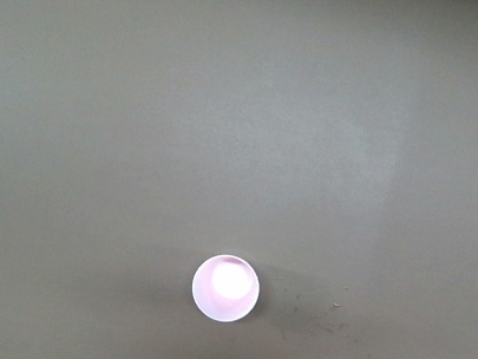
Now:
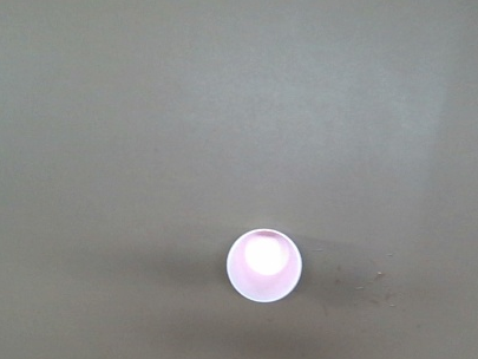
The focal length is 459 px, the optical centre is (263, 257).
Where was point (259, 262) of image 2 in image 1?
[224, 286]
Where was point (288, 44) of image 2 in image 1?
[264, 94]
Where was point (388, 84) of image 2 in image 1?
[351, 135]
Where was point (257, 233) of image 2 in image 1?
[223, 259]
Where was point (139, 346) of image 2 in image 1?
[108, 357]
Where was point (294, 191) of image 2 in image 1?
[261, 224]
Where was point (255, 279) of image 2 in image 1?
[218, 301]
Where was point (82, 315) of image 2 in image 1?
[57, 324]
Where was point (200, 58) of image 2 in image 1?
[185, 100]
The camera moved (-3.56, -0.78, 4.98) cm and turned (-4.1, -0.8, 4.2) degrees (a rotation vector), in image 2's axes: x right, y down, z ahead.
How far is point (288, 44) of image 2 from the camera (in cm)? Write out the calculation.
In image 1: (264, 94)
Lens distortion: small
Corrected for the turn = (264, 94) rotated by (4.1, 0.8, -4.2) degrees = (257, 56)
Parallax in x = 257 - 288 = -31 px
Pixels from centre = 257 - 263 = -6 px
Depth = (focal length * move right - pixels from centre * move ahead) / parallax = (459 * (-3.56) - (-6) * 4.98) / (-31) = (-1634.04 - (-29.88)) / (-31) = -1604.16 / (-31) = 51.7 cm
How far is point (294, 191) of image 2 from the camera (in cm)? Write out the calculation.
In image 1: (261, 224)
Lens distortion: small
Corrected for the turn = (261, 224) rotated by (4.1, 0.8, -4.2) degrees = (264, 191)
Parallax in x = 264 - 294 = -30 px
Pixels from centre = 264 - 263 = 1 px
Depth = (focal length * move right - pixels from centre * move ahead) / parallax = (459 * (-3.56) - 1 * 4.98) / (-30) = (-1634.04 - 4.98) / (-30) = -1639.02 / (-30) = 54.6 cm
